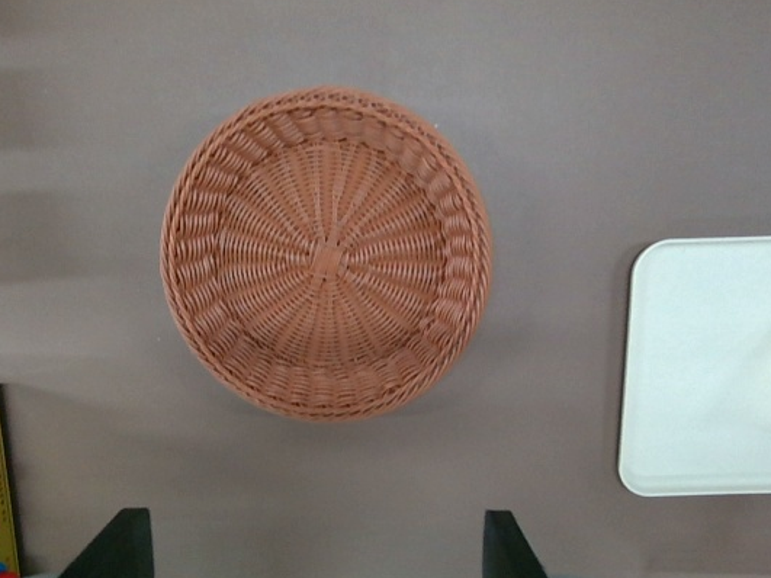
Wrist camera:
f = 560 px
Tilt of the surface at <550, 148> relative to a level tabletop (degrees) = 0°
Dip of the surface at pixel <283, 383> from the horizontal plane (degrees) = 53°
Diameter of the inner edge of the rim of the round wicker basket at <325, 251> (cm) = 27.5 centimeters
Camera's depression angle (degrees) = 83°
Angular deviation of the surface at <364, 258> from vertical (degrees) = 89°
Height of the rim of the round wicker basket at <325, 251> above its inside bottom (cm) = 4.7 centimeters
